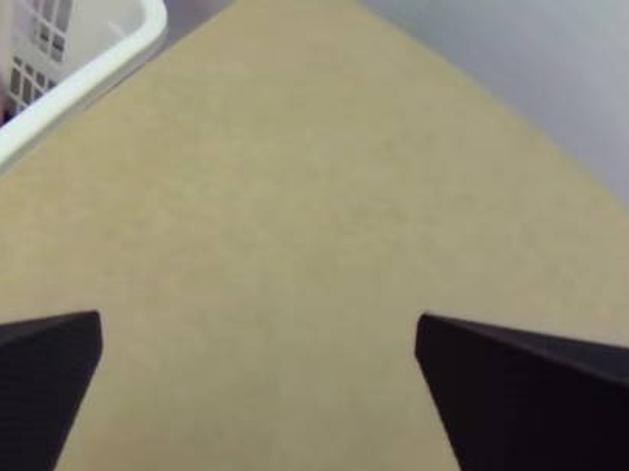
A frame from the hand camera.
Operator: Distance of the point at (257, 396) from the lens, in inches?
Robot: 9.6 inches
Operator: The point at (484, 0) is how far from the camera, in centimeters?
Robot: 46.9 centimeters
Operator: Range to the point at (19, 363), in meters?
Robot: 0.069 meters
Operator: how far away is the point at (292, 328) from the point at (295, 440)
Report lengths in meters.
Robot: 0.058 meters
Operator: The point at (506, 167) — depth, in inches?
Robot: 15.9 inches
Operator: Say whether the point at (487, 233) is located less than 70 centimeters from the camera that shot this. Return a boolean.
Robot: true
